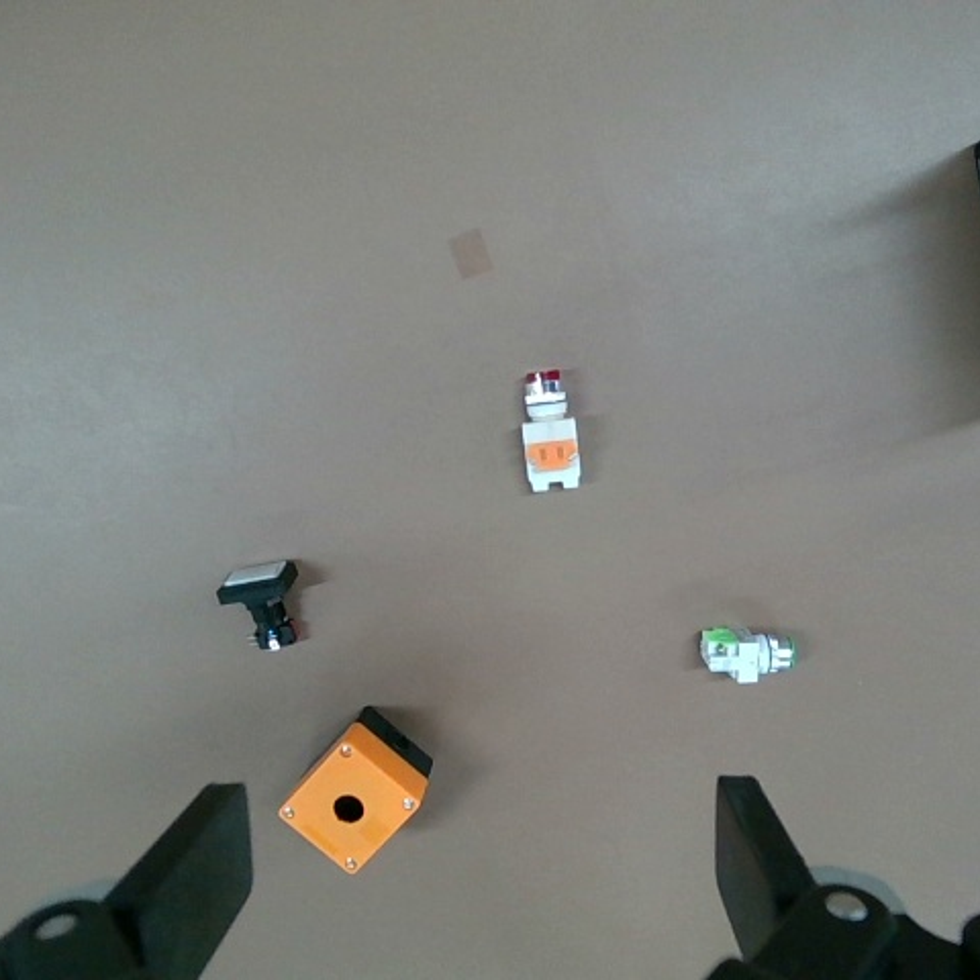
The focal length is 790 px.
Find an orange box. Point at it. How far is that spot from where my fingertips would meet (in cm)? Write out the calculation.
Where the fingertips would meet: pixel (487, 798), depth ≈ 16.4 cm
Orange box: pixel (364, 787), depth ≈ 55.5 cm
Forward = object depth - fingertip depth = 55.5 - 16.4 = 39.1 cm
Right of the fingertips ≈ -11.1 cm
Down from the fingertips ≈ 14.0 cm
Total distance = √(forward² + right² + down²) = √(39.1² + (-11.1)² + 14.0²) = 43.0 cm
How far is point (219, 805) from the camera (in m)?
0.138
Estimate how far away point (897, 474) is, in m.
0.570
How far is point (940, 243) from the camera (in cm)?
54.2
